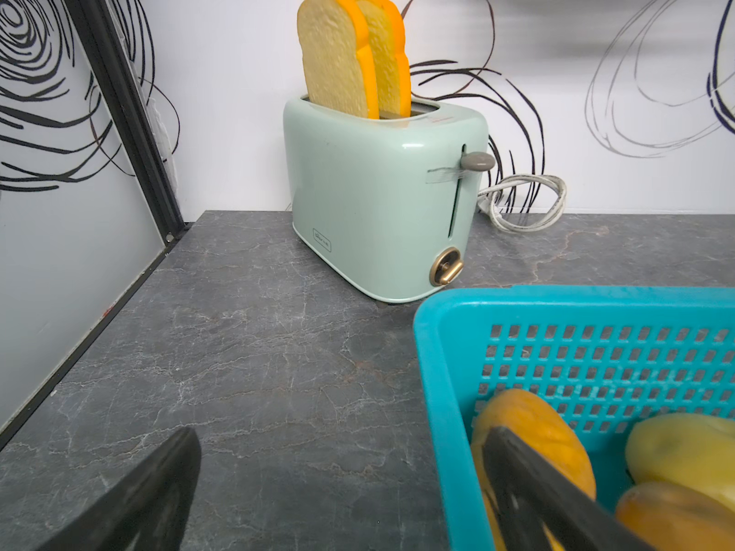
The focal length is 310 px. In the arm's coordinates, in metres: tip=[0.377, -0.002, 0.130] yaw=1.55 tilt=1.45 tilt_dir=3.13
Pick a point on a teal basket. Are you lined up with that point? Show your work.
Teal basket: pixel (624, 354)
Where the gripper would land if lowered vertically: below the image
Error right in the image ≈ 0.169 m
Error up in the image ≈ 0.079 m
Image right, in the arm's axes = (cos(yaw), sin(yaw)) = (cos(1.55), sin(1.55)) = (0.021, 1.000)
Image up, in the arm's axes = (-sin(yaw), cos(yaw)) = (-1.000, 0.021)
Move = error right × image right + error up × image up = 0.169 × (0.021, 1.000) + 0.079 × (-1.000, 0.021) = (-0.075, 0.171) m
New position = tip + move = (0.377, -0.002) + (-0.075, 0.171) = (0.302, 0.169) m
Distance to move = √((-0.075)² + 0.171²) = 0.187 m
Lined up (within 0.02 m)? 0.187 ≥ 0.02, so no
